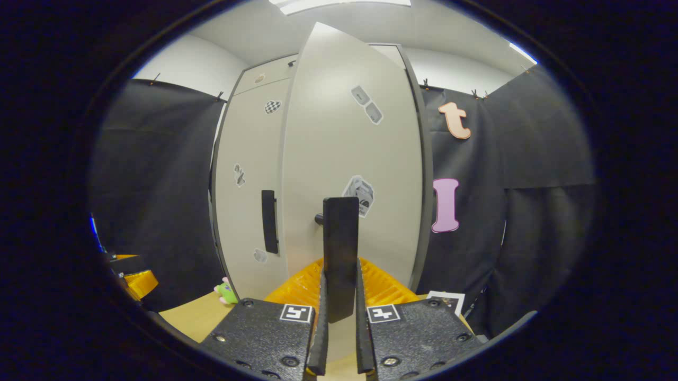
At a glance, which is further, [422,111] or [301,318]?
[422,111]

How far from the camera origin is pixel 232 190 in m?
0.189

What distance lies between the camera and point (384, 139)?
151 millimetres

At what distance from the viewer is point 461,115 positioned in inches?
15.24

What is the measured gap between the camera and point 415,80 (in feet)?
0.468

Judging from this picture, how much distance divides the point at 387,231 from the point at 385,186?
49 millimetres

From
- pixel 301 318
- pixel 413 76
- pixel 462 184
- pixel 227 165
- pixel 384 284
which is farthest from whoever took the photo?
pixel 462 184

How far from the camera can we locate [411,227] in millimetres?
153

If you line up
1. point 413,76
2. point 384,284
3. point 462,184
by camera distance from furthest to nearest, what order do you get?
point 462,184 > point 413,76 > point 384,284

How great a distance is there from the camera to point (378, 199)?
0.503 ft

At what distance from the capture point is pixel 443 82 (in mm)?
399

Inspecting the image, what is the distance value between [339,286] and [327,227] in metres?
0.058

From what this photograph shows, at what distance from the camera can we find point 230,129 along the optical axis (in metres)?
0.188

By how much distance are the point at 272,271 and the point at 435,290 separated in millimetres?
526

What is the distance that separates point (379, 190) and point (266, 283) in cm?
20.6

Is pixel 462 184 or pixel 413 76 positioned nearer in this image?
pixel 413 76

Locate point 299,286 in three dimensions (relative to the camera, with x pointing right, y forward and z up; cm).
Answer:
(-2.6, 9.3, -6.7)

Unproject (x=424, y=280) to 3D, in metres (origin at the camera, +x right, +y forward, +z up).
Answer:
(0.262, 0.418, -0.305)

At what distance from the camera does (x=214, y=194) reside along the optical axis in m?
0.195

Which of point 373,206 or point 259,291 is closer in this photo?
point 373,206

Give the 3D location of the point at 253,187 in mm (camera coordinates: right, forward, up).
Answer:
(-102, 182, 9)

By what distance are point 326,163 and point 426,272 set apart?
1.590 feet

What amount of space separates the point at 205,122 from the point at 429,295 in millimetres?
871
